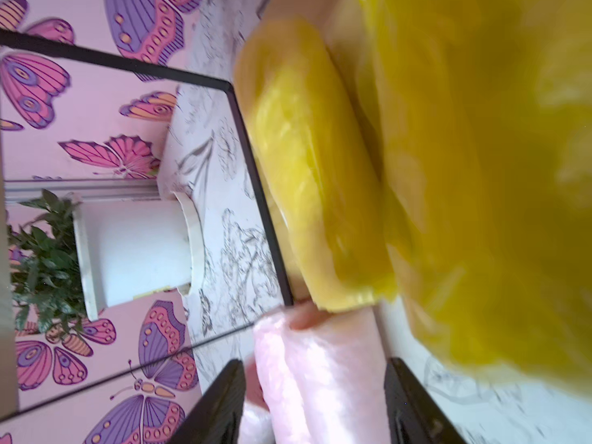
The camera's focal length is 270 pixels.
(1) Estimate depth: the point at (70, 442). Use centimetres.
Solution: 47.6 cm from the camera.
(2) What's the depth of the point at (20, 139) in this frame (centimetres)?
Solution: It's roughly 48.2 cm from the lens.
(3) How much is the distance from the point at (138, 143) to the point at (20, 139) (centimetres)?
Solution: My estimate is 16.7 cm.
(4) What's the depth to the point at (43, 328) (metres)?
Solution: I'd say 0.347 m.
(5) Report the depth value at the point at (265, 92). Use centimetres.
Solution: That's 13.9 cm.
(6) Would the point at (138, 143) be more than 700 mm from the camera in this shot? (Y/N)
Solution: N
